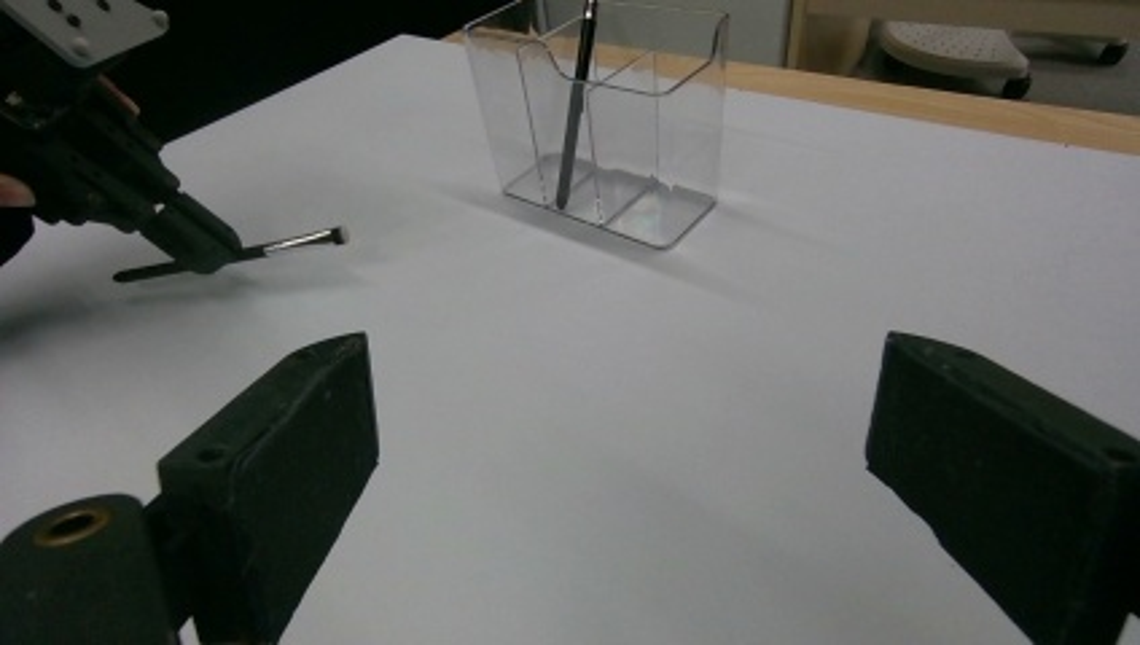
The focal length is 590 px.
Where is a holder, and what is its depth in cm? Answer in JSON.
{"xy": [606, 119], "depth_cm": 27.7}
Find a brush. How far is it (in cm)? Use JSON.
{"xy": [291, 245], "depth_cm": 32.9}
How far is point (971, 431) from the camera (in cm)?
7.6
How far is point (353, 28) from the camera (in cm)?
144.7
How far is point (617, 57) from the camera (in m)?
0.321
